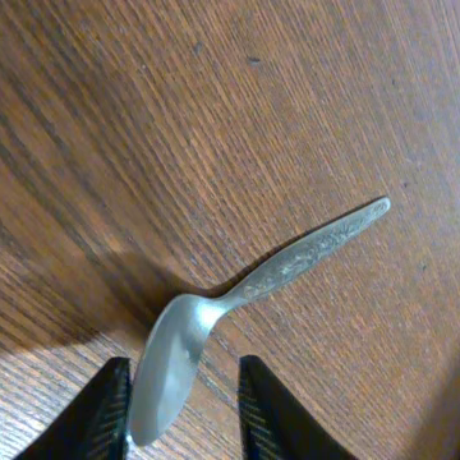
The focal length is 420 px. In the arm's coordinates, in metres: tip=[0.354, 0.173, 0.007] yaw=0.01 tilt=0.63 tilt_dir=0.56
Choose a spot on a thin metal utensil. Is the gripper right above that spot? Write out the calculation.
Thin metal utensil: pixel (193, 312)
Spot straight below the gripper: (146, 346)
Offset right in the picture ≈ 0.016 m
Offset up in the picture ≈ 0.007 m
Picture right, in the arm's axes = (cos(yaw), sin(yaw)) = (cos(0.01), sin(0.01)) = (1.000, 0.010)
Picture up, in the arm's axes = (-sin(yaw), cos(yaw)) = (-0.010, 1.000)
Move = offset right × picture right + offset up × picture up = 0.016 × (1.000, 0.010) + 0.007 × (-0.010, 1.000) = (0.016, 0.007) m
Target = tip + move = (0.354, 0.173) + (0.016, 0.007) = (0.370, 0.180) m
Distance to move = √(0.016² + 0.007²) = 0.017 m
Lined up (within 0.02 m)? 0.017 < 0.02, so yes
